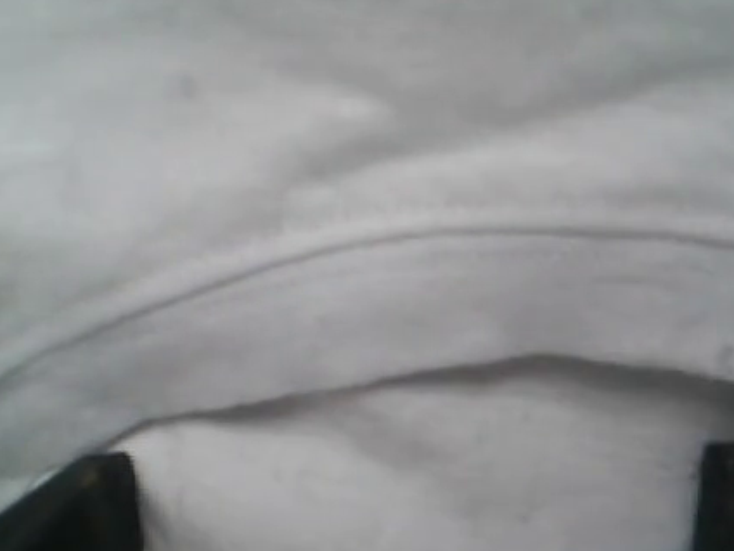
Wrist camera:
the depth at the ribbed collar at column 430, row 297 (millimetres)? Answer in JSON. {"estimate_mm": 106}
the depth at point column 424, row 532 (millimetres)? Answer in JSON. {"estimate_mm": 119}
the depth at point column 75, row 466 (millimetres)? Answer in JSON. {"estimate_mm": 112}
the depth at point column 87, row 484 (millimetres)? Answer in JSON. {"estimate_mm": 105}
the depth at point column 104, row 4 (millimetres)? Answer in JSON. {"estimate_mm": 103}
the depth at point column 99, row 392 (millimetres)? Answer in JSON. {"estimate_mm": 119}
